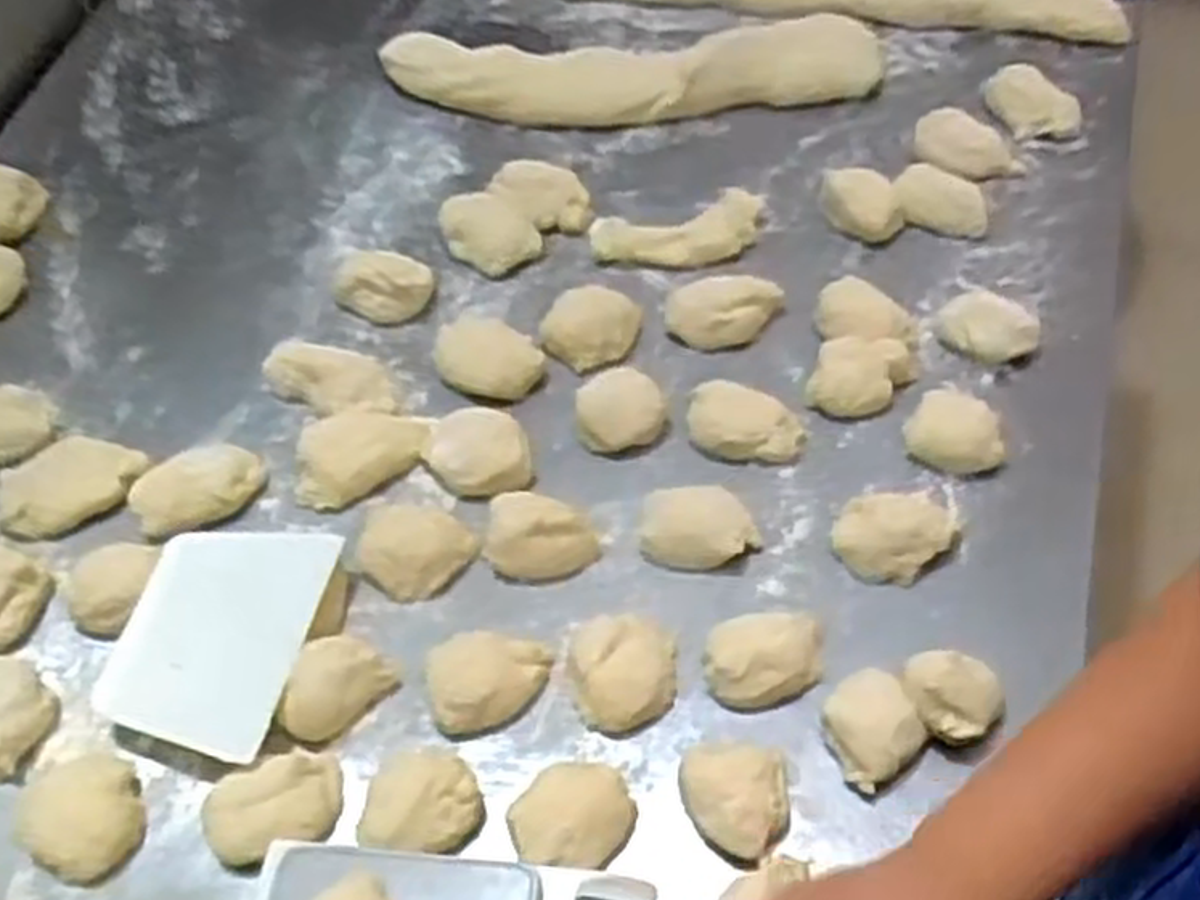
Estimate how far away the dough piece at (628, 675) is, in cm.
65.3
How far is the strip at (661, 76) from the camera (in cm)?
88.9
